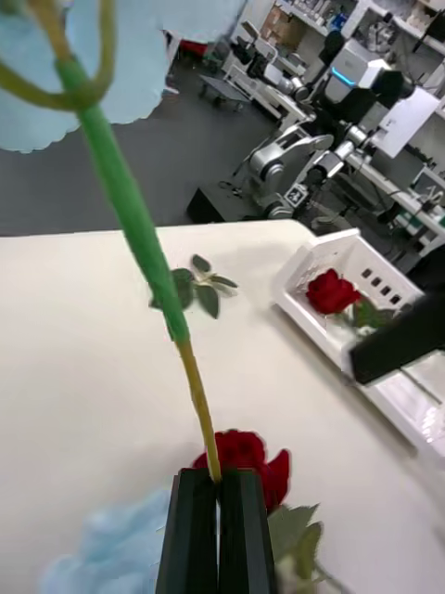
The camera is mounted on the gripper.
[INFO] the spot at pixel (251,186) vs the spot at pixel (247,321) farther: The spot at pixel (251,186)
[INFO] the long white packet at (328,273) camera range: Long white packet not found
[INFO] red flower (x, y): (331,289)
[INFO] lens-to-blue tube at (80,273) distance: No blue tube visible
